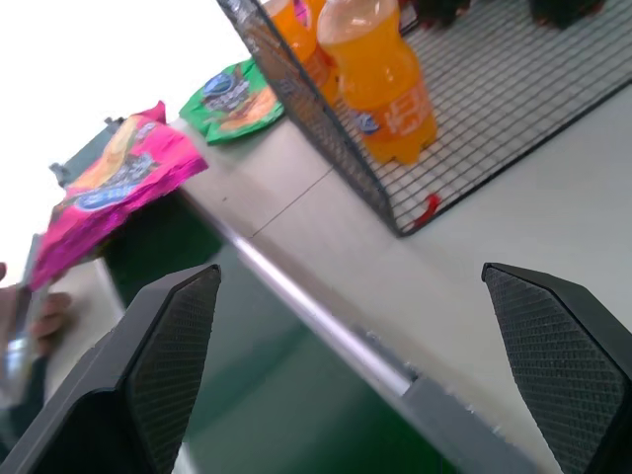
[request] Is the green packet at (234, 97) more remote from the camera than the spot at pixel (415, 283)?
[reply] yes
[request] What's farther from the viewpoint: the spot at pixel (355, 151) or the spot at pixel (251, 188)?
[reply] the spot at pixel (251, 188)
[request] Find the distance between the green packet at (234, 97) and the spot at pixel (415, 283). I need it in centimetres. No need to be exact. Don't use digits.
[reply] forty centimetres
[request] For this image, is the spot at pixel (269, 217) less than 16 centimetres away from the camera?
[reply] no
[request] Guess how far the spot at pixel (171, 281) is from the lens. I need it in centimetres. No need to be exact. Don't use digits.
[reply] eight centimetres
[request] If I'm looking through this camera, how far away is the spot at pixel (385, 263), in centimetres? No need to be exact. Don't use digits.
[reply] twenty-eight centimetres
[request] What's the depth to the spot at pixel (563, 420), in centimetres? No need to be exact. Don't use digits.
[reply] seven centimetres
